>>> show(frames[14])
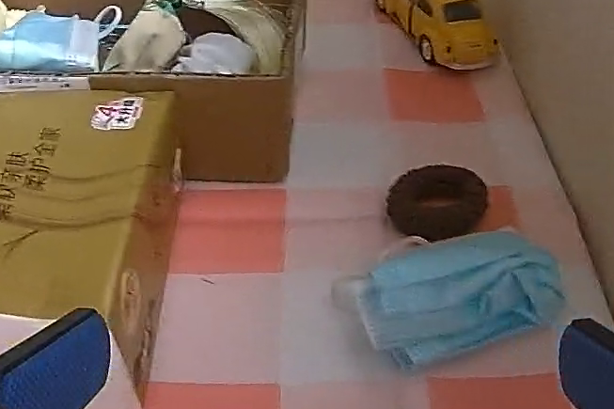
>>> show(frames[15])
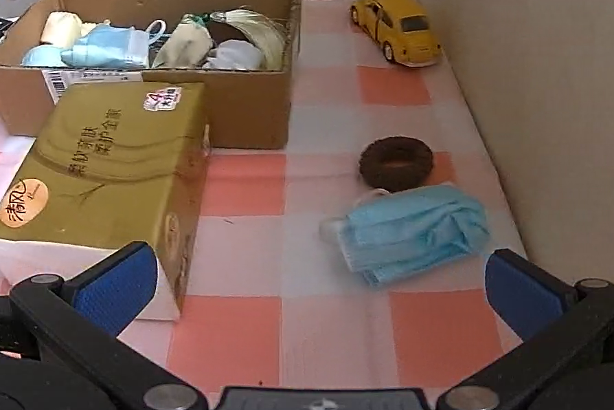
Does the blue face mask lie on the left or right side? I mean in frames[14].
right
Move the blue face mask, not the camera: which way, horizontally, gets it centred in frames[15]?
left
